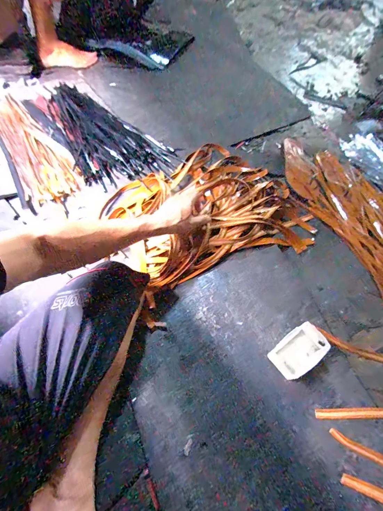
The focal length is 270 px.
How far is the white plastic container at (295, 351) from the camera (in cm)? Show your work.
Edge pixels: (278, 370), (321, 333)
Actual span ≈ 11.3 cm
Span in pixels = sqrt((321 - 278)^2 + (370 - 333)^2) = 57 px
Depth = focal length * actual span / span in pixels = 270 * 11.3 / 57 = 53.5 cm
